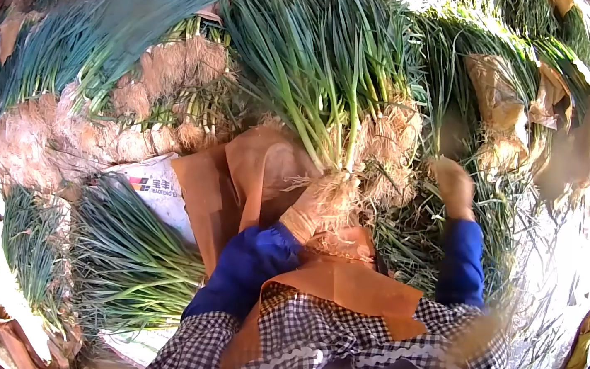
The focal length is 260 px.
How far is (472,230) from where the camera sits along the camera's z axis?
0.40 m

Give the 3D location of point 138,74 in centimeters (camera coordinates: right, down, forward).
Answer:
(-44.5, -30.3, 57.0)

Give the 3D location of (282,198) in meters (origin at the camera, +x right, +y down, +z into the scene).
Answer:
(-0.023, 0.027, 0.486)

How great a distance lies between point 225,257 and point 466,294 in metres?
0.45

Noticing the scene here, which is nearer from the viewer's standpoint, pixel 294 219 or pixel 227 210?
pixel 294 219

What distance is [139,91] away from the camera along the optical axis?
1.943ft

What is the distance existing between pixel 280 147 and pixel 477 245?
0.45 metres

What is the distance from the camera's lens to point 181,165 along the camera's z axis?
567 mm

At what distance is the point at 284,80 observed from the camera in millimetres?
577

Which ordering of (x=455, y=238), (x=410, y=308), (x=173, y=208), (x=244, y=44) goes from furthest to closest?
1. (x=173, y=208)
2. (x=244, y=44)
3. (x=455, y=238)
4. (x=410, y=308)

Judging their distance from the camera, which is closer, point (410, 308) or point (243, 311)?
point (410, 308)

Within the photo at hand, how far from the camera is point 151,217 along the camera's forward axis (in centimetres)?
77.3

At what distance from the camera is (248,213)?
49.5 cm

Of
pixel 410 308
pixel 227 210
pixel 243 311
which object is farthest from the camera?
pixel 227 210

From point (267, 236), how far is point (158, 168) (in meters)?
0.57

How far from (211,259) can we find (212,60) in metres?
0.52

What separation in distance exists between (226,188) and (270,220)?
0.13 m

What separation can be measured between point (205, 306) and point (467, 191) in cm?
52.8

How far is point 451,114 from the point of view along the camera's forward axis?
842mm

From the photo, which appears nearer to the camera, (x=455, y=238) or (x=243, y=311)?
(x=243, y=311)

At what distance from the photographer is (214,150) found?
22.55 inches

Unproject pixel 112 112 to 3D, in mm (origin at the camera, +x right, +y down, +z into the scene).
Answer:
(-587, -221, 637)

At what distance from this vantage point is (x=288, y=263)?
423mm
